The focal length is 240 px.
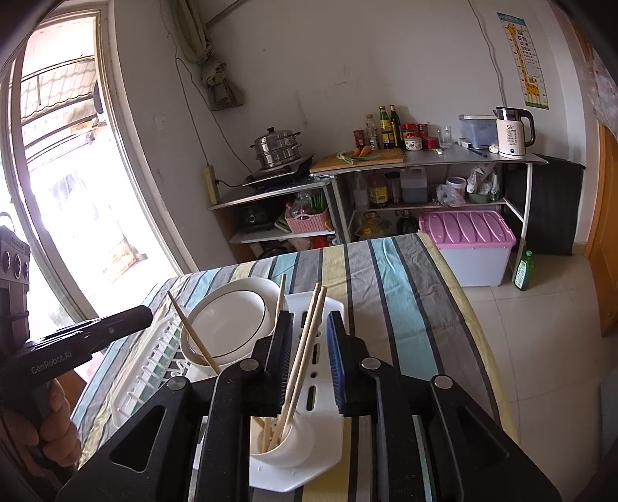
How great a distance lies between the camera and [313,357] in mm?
286

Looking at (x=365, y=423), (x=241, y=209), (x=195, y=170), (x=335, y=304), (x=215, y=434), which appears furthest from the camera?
(x=241, y=209)

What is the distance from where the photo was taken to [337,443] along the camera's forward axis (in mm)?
173

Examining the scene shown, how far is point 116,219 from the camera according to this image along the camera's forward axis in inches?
111.13

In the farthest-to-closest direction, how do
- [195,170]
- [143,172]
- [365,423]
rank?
[195,170] → [143,172] → [365,423]

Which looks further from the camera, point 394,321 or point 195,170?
point 195,170

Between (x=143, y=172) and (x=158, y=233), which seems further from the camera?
(x=158, y=233)

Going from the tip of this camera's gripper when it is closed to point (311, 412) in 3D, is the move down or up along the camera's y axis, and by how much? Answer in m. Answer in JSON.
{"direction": "down", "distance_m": 0.128}

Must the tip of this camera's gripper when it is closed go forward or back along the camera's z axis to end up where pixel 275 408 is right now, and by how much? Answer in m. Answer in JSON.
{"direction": "back", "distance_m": 0.066}

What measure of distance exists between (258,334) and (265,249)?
4.632 ft

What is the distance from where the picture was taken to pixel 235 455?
41mm

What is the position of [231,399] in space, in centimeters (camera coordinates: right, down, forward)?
(-2.3, 4.2, 6.0)

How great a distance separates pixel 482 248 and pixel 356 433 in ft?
3.657

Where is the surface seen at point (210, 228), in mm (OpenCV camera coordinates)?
(-573, -185, 1324)

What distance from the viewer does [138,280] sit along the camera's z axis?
2.560m

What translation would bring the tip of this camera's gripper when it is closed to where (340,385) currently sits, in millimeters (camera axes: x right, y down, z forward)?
(10, 7, -56)

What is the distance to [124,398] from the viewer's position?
0.872ft

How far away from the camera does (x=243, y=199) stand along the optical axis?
1209 millimetres

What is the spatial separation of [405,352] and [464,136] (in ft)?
4.432

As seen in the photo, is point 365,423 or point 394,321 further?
point 394,321

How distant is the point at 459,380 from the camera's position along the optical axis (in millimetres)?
200

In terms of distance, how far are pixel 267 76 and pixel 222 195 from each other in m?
0.851

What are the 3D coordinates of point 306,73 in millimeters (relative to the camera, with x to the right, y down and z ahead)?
(-2, -1136, 1134)

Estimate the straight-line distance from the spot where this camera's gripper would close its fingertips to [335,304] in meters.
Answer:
0.223

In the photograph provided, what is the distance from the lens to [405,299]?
0.330m

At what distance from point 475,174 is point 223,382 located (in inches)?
55.60

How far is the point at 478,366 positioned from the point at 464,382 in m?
0.029
